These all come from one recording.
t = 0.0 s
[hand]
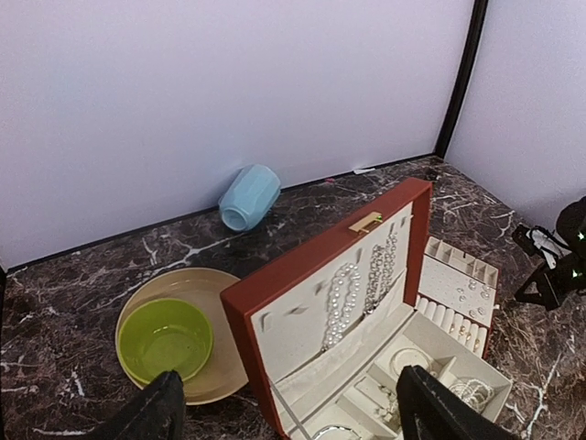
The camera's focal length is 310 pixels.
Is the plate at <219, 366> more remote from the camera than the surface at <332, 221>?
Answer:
No
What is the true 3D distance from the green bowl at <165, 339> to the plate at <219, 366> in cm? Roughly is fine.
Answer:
It's about 8 cm.
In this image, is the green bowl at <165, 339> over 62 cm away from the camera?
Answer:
No
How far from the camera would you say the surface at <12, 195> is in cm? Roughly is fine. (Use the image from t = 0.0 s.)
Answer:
Maybe 38 cm.
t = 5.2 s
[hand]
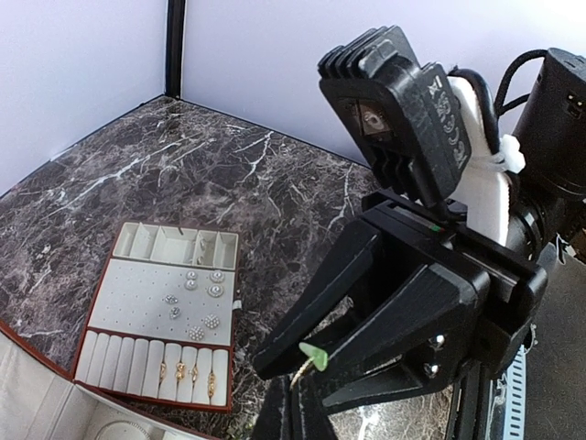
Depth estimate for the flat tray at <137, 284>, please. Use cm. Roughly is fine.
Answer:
Estimated at 31 cm.
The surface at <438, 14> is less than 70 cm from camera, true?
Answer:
Yes
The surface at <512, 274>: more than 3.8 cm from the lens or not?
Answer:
Yes
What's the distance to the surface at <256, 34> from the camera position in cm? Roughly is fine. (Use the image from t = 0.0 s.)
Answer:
About 45 cm from the camera.
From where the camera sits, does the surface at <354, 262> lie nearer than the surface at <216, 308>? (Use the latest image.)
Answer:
Yes
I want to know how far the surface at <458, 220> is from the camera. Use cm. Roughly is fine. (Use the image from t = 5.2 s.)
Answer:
Roughly 12 cm.
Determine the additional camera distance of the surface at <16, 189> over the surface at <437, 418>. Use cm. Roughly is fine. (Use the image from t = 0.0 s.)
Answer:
My estimate is 31 cm.
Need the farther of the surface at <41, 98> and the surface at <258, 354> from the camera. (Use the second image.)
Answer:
I'd go with the surface at <41, 98>.
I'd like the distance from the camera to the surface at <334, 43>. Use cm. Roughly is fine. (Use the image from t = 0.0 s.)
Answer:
I'd say 52 cm.
